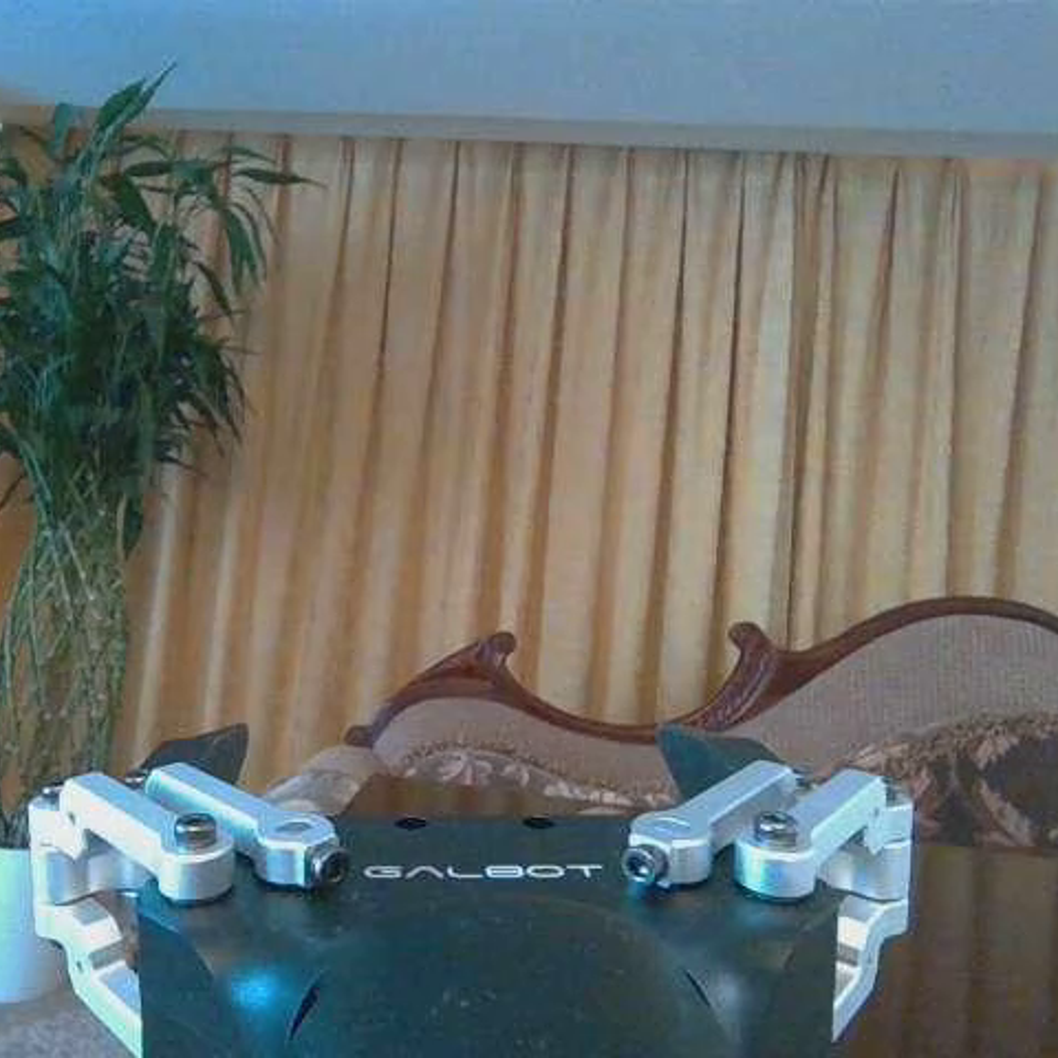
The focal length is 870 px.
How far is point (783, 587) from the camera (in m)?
2.46
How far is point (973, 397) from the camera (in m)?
2.45
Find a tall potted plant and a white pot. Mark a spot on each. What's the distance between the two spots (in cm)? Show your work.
Tall potted plant: at (115, 243), depth ≈ 193.1 cm
White pot: at (7, 964), depth ≈ 188.0 cm
Gap in the image plane ≈ 160.7 cm
Depth gap = 193.1 − 188.0 = 5.1 cm
Distance = √(gap in the image plane² + depth gap²) = √(160.7² + 5.1²) = 160.8 cm
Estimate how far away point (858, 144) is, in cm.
245.3
